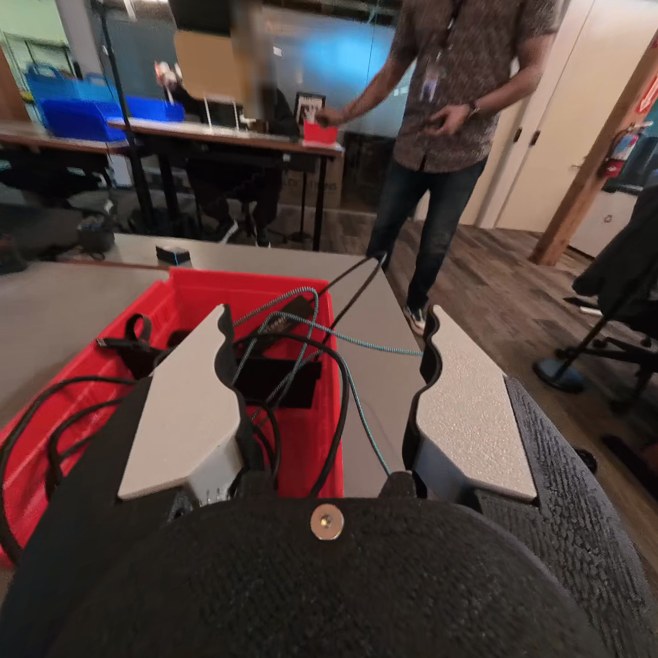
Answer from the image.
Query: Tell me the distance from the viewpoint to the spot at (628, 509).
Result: 1013 mm, roughly.
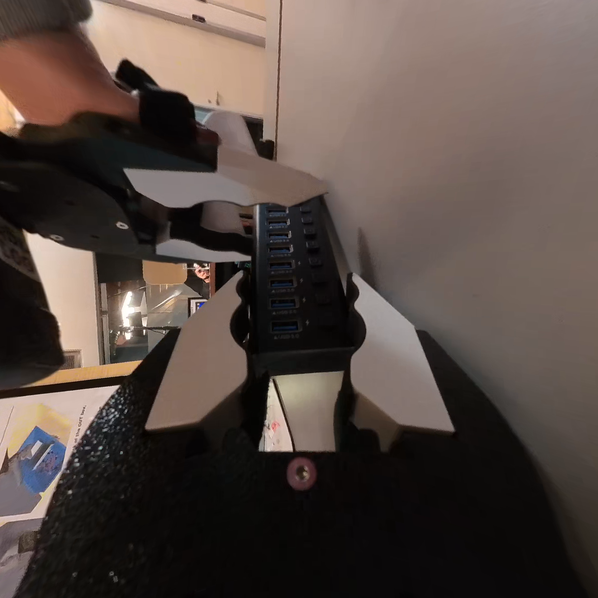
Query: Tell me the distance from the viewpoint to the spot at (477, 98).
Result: 80 mm, roughly.
